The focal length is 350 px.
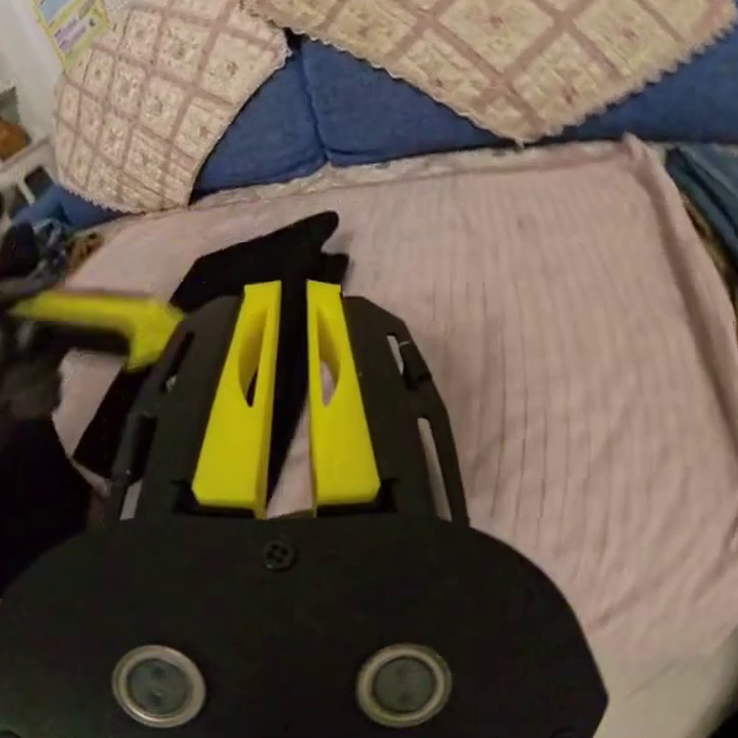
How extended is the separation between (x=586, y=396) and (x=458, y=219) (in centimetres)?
31.4

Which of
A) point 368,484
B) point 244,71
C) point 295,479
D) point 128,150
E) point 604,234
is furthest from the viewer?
point 128,150

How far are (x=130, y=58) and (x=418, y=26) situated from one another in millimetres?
807

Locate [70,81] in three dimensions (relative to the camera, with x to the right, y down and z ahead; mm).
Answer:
(-1022, -968, 613)

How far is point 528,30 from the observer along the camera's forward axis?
14.65 inches

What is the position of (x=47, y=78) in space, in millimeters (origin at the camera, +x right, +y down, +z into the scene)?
(-1661, -1466, 830)

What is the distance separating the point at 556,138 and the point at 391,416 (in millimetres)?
704

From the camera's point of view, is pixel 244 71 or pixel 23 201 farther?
pixel 23 201

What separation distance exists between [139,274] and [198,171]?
32.2cm

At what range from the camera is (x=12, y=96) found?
76.5 cm

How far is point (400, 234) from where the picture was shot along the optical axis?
493 millimetres

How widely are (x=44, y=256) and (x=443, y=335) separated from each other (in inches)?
44.20

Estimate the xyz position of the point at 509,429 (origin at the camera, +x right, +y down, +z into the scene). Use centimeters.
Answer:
(12.4, 5.6, 30.2)

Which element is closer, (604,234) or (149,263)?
(604,234)

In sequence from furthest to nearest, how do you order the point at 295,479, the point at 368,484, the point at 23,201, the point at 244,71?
the point at 23,201, the point at 244,71, the point at 295,479, the point at 368,484

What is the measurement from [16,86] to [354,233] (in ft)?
6.94

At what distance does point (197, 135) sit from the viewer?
635 mm

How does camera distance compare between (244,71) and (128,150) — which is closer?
(244,71)

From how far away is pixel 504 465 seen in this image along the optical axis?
0.29m

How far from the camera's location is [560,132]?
0.49m

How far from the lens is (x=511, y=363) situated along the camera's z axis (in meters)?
0.34

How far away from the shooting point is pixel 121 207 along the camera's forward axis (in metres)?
0.83

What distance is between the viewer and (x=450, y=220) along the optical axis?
1.593ft
